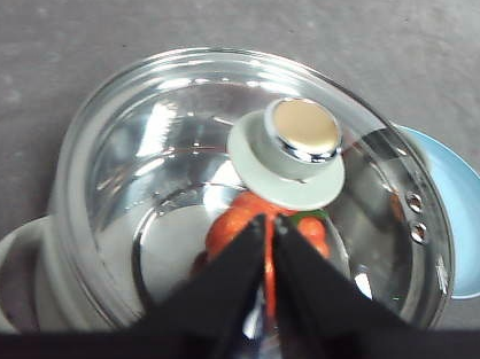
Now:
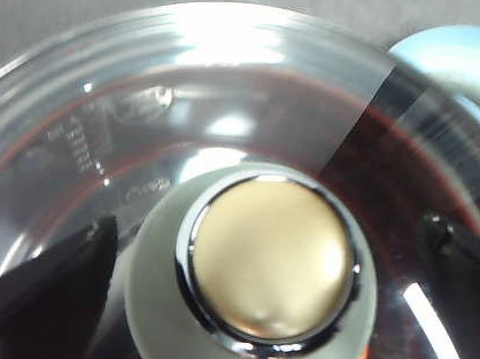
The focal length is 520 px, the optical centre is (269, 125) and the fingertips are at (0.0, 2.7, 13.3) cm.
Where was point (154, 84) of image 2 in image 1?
[221, 91]
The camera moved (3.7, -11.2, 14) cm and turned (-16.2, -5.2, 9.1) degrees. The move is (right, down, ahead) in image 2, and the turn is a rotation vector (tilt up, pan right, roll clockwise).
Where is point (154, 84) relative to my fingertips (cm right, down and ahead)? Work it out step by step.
In image 1: (221, 91)
Lens distortion: small
Corrected for the turn = (221, 91) rotated by (16.2, 5.2, -9.1) degrees = (250, -58)
Disparity in y = -58 - 84 = -142 px
Pixels from centre = -58 - 125 = -183 px
Depth = (focal length · move down - pixels from centre · move ahead) / disparity = (520 · (-11.2) - (-183) · 14) / (-142) = (-5824 - (-2562)) / (-142) = -3262 / (-142) = 23.0 cm
Right of the camera = (x - centre x) · depth / focal length = (154 - 269) · 23.0 / 520 = -5.1 cm
Down from the camera = (y - centre y) · depth / focal length = (84 - 125) · 23.0 / 520 = -1.8 cm
Offset = (right, down, depth) - fingertips = (-5.1, -1.8, 23.0) - (0.0, 2.7, 13.3) = (-5.1, -4.5, 9.7) cm
Is that point where the fingertips would close? no
